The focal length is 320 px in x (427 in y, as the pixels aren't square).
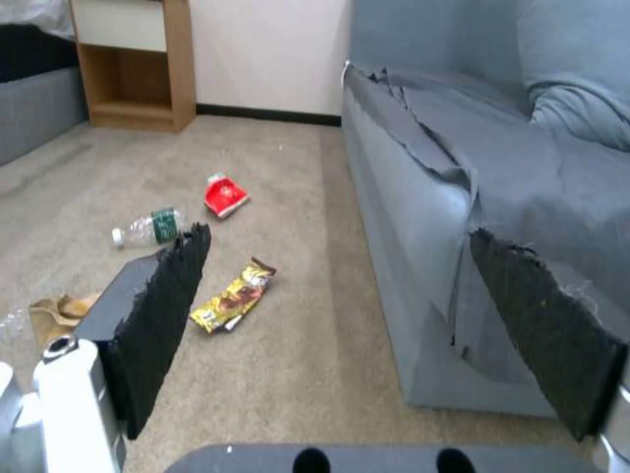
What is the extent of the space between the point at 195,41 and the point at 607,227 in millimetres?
1809

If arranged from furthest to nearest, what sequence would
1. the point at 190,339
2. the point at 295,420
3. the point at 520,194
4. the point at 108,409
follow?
the point at 190,339 → the point at 295,420 → the point at 520,194 → the point at 108,409

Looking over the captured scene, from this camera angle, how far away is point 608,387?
72 mm

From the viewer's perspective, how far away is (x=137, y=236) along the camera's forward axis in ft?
2.718

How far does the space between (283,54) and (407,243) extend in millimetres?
1463

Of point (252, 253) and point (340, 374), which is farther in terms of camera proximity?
point (252, 253)

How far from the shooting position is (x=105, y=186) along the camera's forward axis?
1.075 meters

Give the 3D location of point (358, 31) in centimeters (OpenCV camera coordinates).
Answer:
(20.8, -74.8, 153.9)

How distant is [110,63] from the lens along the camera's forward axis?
1.606 m

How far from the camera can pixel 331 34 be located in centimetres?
169.6

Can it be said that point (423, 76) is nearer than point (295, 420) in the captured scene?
No

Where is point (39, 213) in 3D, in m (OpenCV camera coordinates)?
(-0.793, -0.056, 0.914)

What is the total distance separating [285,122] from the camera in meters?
1.847

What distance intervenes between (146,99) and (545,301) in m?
1.924

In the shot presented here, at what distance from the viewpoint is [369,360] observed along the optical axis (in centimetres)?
61.9

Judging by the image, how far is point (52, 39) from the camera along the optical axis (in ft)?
4.480

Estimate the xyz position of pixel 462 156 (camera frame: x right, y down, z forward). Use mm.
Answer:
(200, -84, 435)

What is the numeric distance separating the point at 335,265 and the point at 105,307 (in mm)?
776

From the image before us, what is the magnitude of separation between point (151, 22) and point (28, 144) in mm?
593

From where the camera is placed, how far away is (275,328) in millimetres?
661

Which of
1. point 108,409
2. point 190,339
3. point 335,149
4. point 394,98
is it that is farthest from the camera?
point 335,149

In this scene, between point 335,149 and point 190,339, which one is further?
point 335,149

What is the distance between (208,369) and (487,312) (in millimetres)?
457
